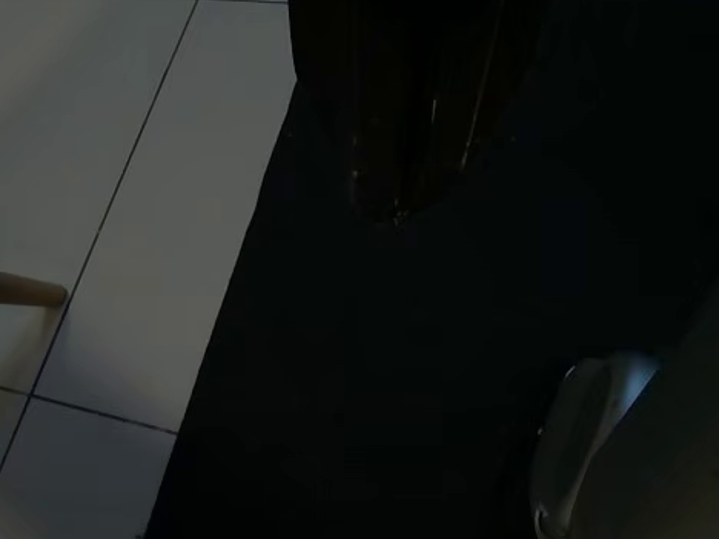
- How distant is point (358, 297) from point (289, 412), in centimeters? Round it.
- Around 11 cm.
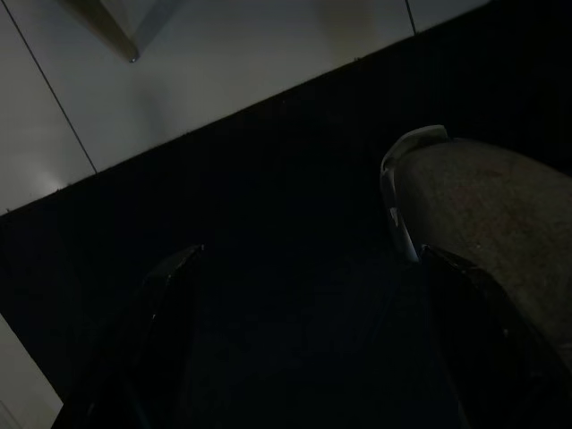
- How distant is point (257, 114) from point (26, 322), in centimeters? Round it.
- Around 39 cm.
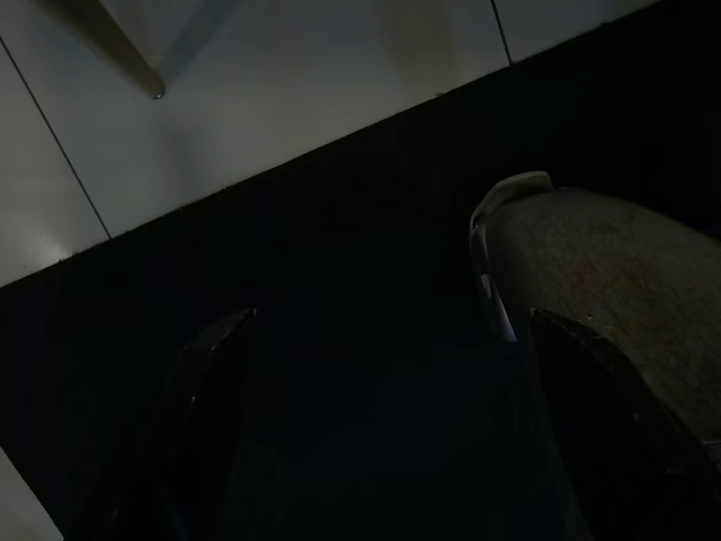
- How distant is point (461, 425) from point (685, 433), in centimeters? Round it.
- Around 42 cm.
